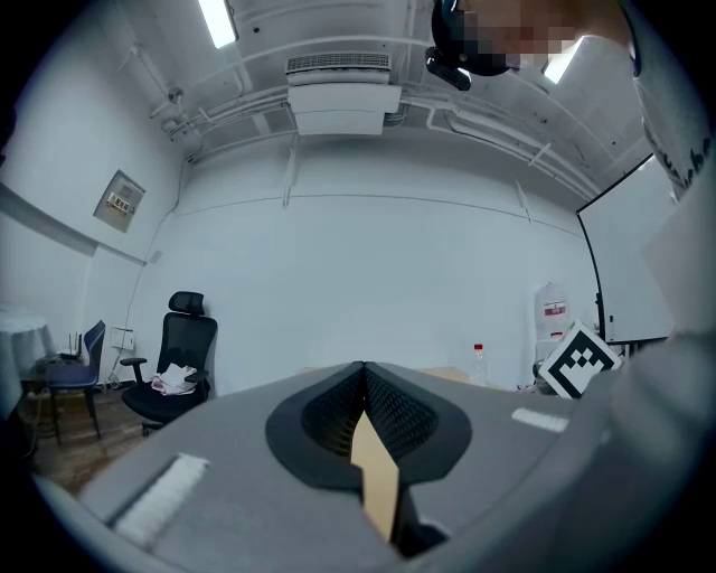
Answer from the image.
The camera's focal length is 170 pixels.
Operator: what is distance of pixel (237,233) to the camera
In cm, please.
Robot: 124.7 cm.
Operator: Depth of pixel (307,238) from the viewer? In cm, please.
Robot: It's about 123.2 cm away.
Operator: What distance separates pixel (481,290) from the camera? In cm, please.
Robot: Depth: 114.8 cm.
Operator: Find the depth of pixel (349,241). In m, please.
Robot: 1.230 m, roughly.
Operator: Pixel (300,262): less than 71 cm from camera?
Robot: No.
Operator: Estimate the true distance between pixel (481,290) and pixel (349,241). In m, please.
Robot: It comes to 1.094 m.
